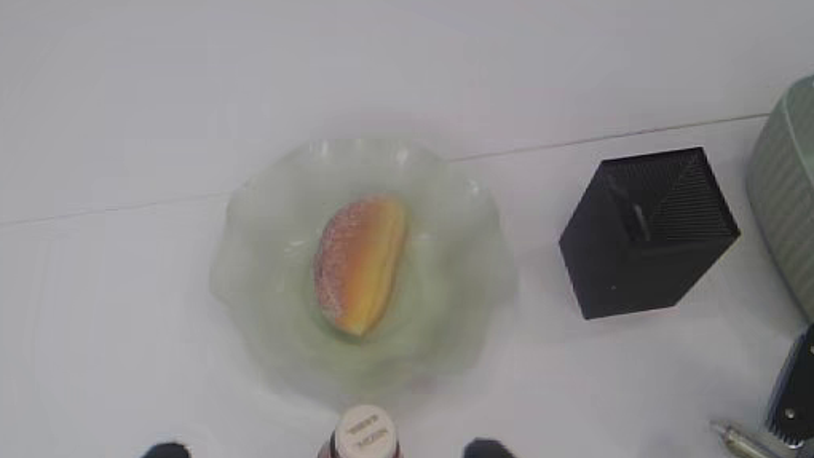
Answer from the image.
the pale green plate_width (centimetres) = 21.3
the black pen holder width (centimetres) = 12.6
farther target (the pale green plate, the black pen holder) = pale green plate
